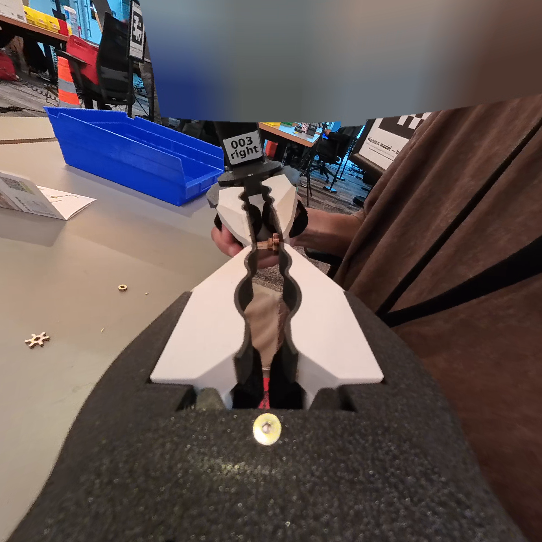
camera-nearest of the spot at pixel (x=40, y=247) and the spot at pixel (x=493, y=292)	the spot at pixel (x=493, y=292)
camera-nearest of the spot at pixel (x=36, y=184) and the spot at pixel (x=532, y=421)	the spot at pixel (x=532, y=421)
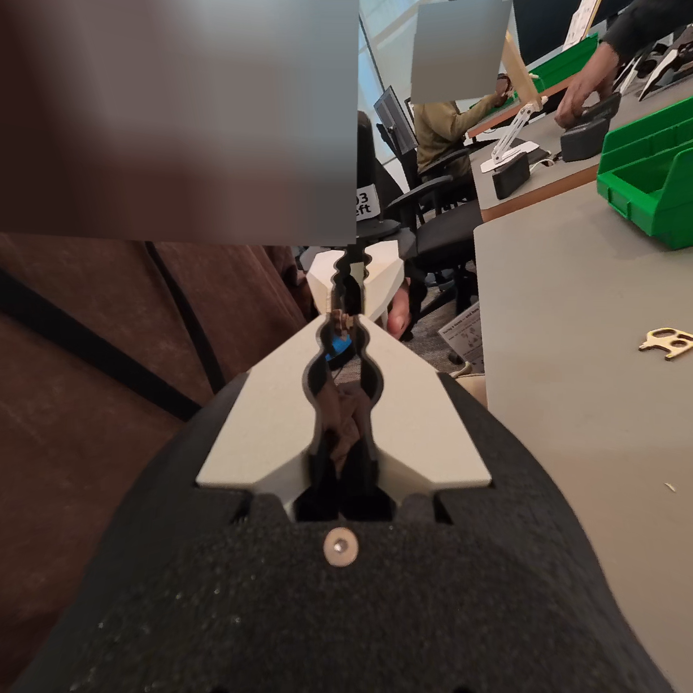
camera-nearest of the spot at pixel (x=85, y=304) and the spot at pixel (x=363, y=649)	the spot at pixel (x=363, y=649)
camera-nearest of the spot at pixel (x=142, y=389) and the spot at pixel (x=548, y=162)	the spot at pixel (x=142, y=389)
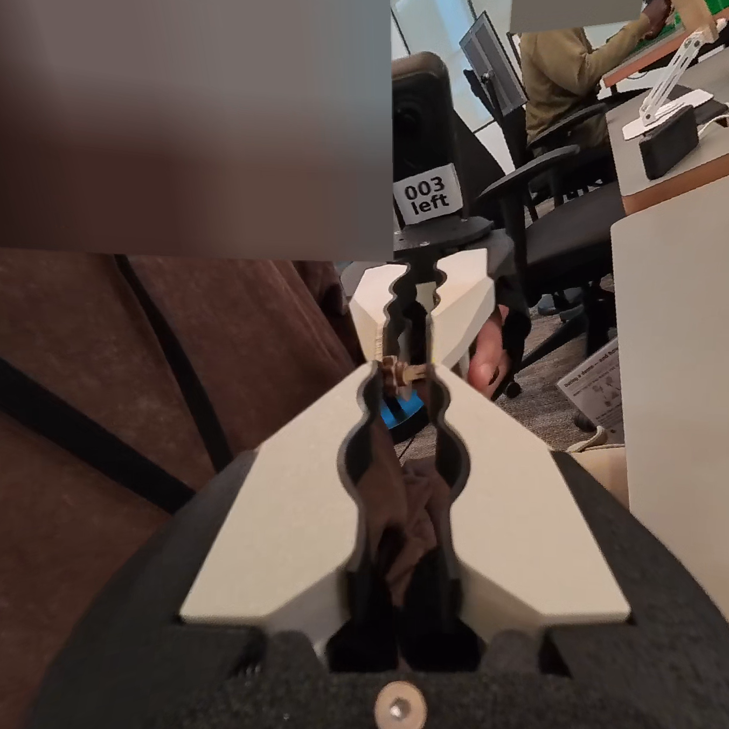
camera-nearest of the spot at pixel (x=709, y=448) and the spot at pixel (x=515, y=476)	the spot at pixel (x=515, y=476)
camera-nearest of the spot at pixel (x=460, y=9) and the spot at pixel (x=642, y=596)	the spot at pixel (x=642, y=596)
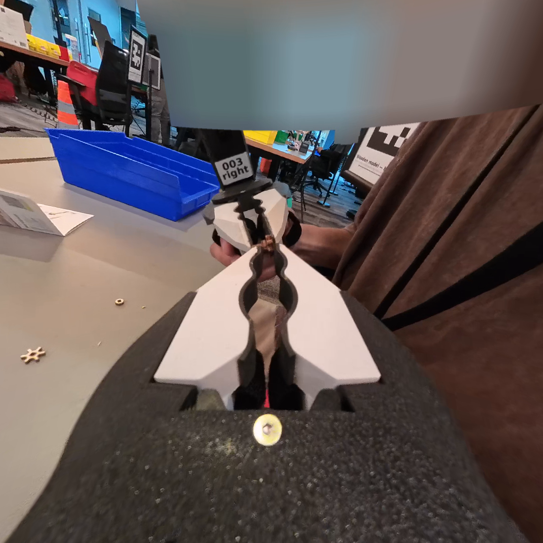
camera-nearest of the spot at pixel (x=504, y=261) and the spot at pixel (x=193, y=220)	the spot at pixel (x=504, y=261)
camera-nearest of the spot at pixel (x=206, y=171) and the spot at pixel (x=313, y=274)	the spot at pixel (x=313, y=274)
